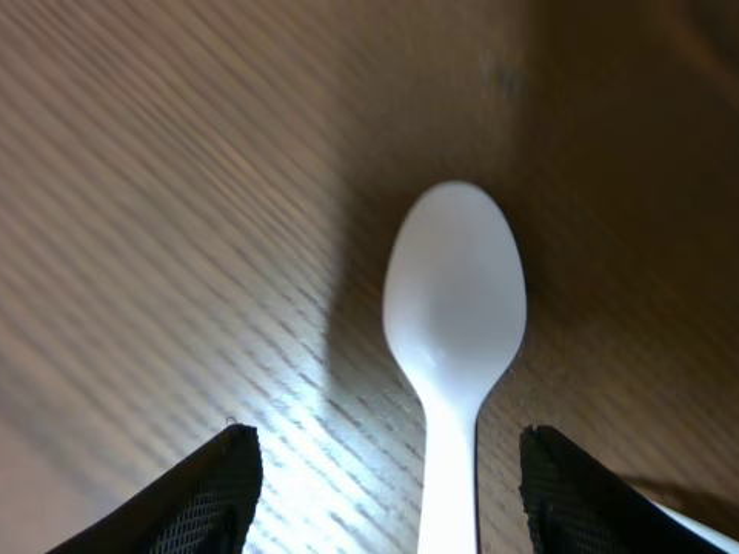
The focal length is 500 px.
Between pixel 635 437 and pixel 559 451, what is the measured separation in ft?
0.193

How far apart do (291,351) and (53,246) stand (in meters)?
0.071

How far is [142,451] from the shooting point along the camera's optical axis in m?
0.139

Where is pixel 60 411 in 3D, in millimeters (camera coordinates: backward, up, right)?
(-141, -38, -86)

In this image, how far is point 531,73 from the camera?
117 mm

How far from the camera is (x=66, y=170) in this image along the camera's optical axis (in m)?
0.133

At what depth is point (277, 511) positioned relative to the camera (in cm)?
13.6

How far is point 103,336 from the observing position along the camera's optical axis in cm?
13.7

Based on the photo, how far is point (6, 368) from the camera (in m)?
0.141

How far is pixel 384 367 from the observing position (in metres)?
0.129

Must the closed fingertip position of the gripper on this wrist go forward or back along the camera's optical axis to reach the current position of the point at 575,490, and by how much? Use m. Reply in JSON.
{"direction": "back", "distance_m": 0.026}

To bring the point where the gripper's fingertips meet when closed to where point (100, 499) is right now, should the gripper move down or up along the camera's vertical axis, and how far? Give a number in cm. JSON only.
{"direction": "down", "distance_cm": 2.9}

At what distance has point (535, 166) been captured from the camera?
4.69 inches

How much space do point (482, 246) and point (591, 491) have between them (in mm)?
59

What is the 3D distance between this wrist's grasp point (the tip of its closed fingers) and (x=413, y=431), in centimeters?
3.6

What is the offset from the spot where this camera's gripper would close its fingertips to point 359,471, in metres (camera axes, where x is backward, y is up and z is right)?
(-0.037, -0.018, -0.004)

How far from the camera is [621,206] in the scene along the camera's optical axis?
0.118 metres

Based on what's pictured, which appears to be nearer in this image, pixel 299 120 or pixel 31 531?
pixel 299 120

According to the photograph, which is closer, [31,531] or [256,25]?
[256,25]

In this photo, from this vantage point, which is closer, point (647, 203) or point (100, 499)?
point (647, 203)

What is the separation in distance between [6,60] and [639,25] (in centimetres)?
15.8

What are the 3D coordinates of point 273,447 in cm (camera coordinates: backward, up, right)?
(-13.4, -4.6, -2.6)

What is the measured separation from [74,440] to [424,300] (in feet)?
0.351

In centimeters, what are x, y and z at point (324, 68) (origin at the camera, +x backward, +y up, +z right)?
(-12.3, 5.1, -1.1)

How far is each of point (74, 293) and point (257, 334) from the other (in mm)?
52
